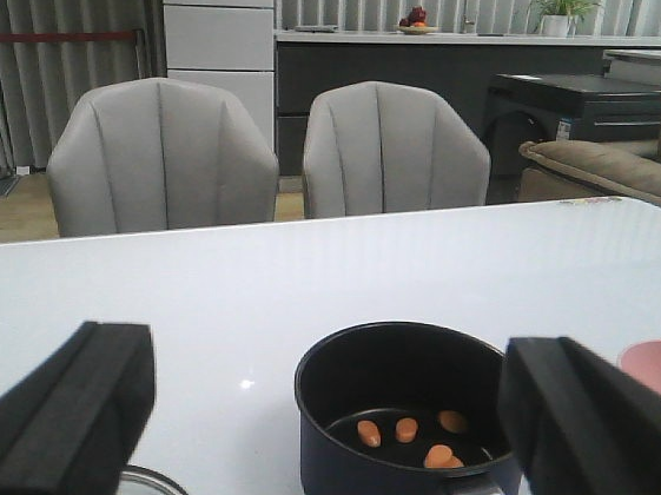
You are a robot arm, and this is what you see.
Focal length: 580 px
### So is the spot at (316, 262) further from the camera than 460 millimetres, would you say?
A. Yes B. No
A.

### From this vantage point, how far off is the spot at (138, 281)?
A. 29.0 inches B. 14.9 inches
A.

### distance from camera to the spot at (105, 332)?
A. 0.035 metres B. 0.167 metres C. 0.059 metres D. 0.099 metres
D.

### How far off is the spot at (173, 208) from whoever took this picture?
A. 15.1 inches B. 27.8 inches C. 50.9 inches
C.

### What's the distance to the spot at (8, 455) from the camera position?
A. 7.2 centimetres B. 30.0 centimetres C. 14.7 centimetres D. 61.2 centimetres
A.

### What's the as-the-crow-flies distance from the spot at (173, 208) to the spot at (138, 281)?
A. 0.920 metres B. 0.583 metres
B.

